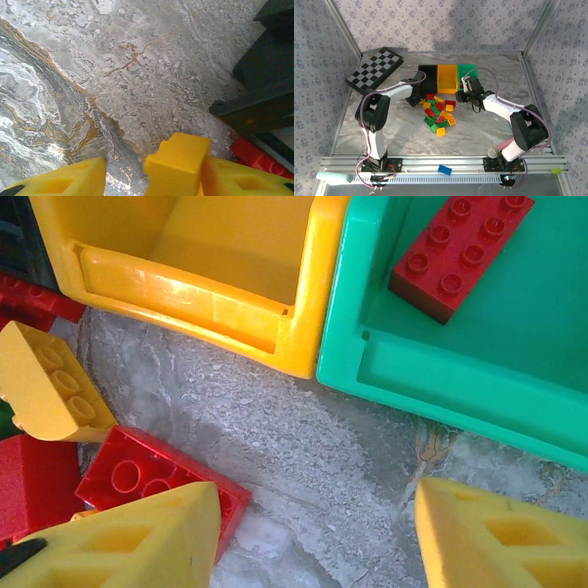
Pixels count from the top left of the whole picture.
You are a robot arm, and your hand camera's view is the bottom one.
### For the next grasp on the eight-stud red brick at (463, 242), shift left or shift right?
right

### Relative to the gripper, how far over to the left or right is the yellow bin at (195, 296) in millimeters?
47 mm to the left

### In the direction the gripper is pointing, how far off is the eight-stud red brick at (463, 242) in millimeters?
96 mm

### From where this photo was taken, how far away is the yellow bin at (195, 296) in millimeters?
149 mm

